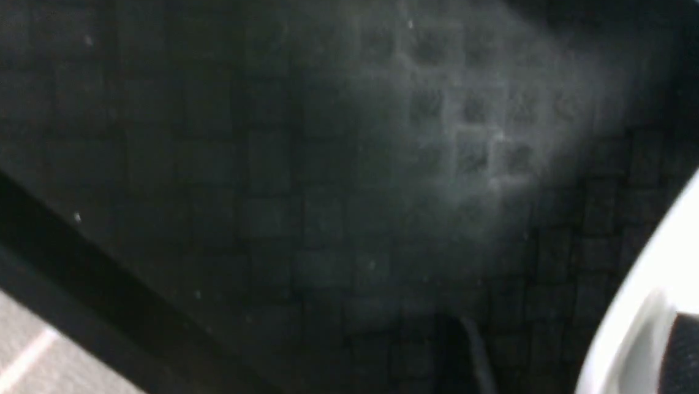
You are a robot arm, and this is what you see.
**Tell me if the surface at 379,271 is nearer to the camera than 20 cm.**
Yes

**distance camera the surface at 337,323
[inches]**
4.5 in

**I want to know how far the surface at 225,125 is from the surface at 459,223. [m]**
0.051 m

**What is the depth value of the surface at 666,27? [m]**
0.118 m

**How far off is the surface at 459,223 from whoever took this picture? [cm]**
11.7 cm

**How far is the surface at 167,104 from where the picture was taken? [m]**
0.101 m

